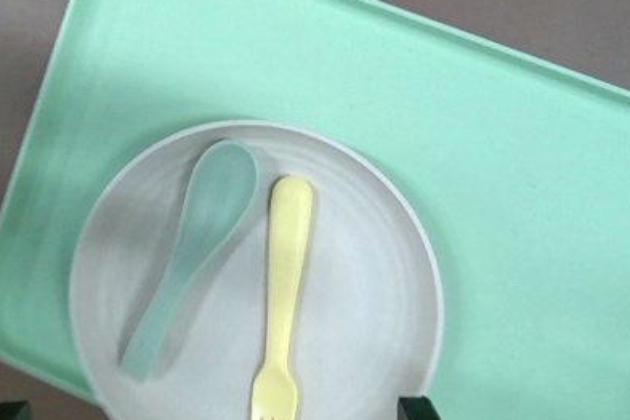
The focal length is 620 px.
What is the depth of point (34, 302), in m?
0.367
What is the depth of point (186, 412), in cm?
35.5
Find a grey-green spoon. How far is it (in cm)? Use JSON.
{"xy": [226, 173], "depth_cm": 33.2}
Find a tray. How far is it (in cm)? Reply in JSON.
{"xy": [593, 215], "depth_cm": 31.8}
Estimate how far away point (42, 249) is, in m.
0.364
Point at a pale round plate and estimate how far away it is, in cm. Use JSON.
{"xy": [369, 315], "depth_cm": 33.7}
